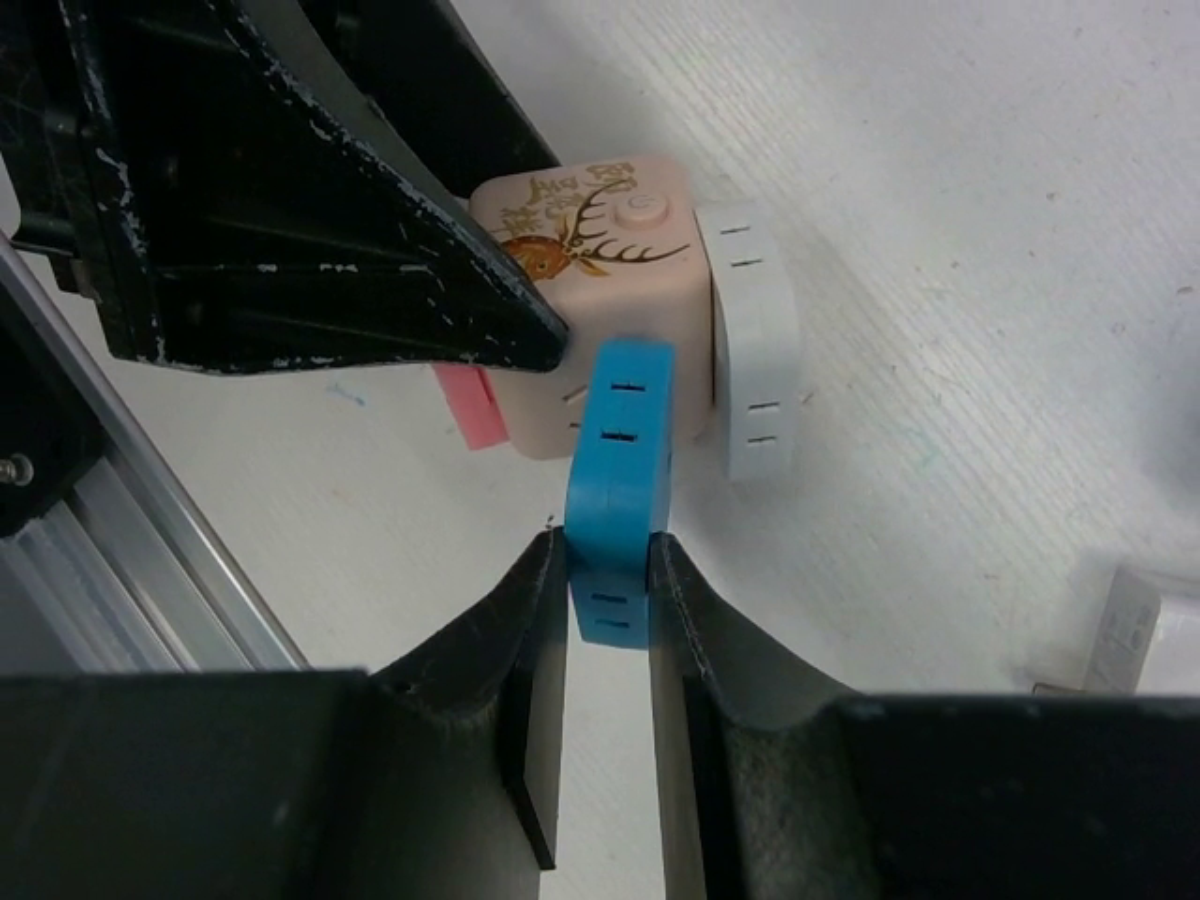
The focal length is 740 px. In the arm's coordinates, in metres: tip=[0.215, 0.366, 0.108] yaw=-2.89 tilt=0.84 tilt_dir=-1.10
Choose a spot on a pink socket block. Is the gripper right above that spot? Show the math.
Pink socket block: at (602, 233)
Where the gripper would land: (608, 550)
Gap right in the image ≈ -0.007 m
Gap up in the image ≈ 0.070 m
Image right, in the arm's axes = (cos(yaw), sin(yaw)) = (cos(-2.89), sin(-2.89)) = (-0.969, -0.249)
Image up, in the arm's axes = (-sin(yaw), cos(yaw)) = (0.249, -0.969)
Move = gap right × image right + gap up × image up = -0.007 × (-0.969, -0.249) + 0.070 × (0.249, -0.969) = (0.024, -0.066) m
New position = tip + move = (0.215, 0.366) + (0.024, -0.066) = (0.239, 0.300) m
Distance to move = √(0.024² + (-0.066)²) = 0.070 m
Lined up (within 0.02 m)? 0.070 ≥ 0.02, so no
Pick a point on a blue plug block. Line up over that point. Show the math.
Blue plug block: at (619, 492)
Where the gripper would land: (608, 550)
Gap right in the image ≈ 0.005 m
Gap up in the image ≈ 0.013 m
Image right, in the arm's axes = (cos(yaw), sin(yaw)) = (cos(-2.89), sin(-2.89)) = (-0.969, -0.249)
Image up, in the arm's axes = (-sin(yaw), cos(yaw)) = (0.249, -0.969)
Move = gap right × image right + gap up × image up = 0.005 × (-0.969, -0.249) + 0.013 × (0.249, -0.969) = (-0.002, -0.014) m
New position = tip + move = (0.215, 0.366) + (-0.002, -0.014) = (0.213, 0.352) m
Distance to move = √((-0.002)² + (-0.014)²) = 0.014 m
Lined up before the move (within 0.02 m)? 0.014 < 0.02, so yes
